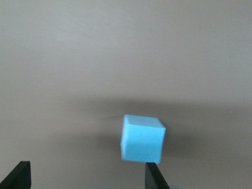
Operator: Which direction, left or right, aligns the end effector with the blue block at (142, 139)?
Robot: With the gripper as reference, the blue block at (142, 139) sits to the right.
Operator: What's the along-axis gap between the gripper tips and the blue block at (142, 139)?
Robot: The remaining forward travel before the fingers are even with the blue block at (142, 139) is 0.126 metres.
